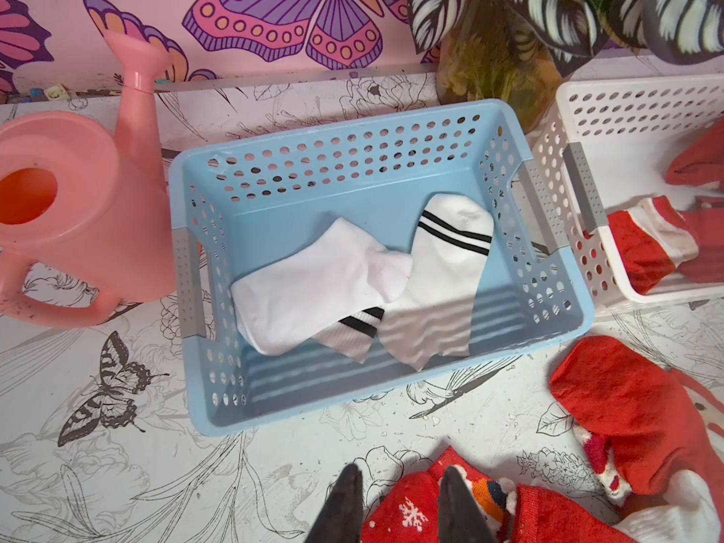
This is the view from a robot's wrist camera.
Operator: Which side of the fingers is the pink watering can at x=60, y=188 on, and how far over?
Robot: Best guess: 21.8 cm to the left.
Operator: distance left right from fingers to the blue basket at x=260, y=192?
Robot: It's 13.8 cm to the left.
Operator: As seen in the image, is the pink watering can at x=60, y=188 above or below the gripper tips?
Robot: The pink watering can at x=60, y=188 appears above the gripper tips in the image.
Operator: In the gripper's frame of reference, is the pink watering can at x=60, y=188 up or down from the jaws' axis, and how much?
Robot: Shift 4.7 cm up.
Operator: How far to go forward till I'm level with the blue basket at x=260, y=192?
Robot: 27.4 cm or so.
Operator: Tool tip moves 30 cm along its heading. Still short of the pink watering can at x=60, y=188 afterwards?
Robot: no
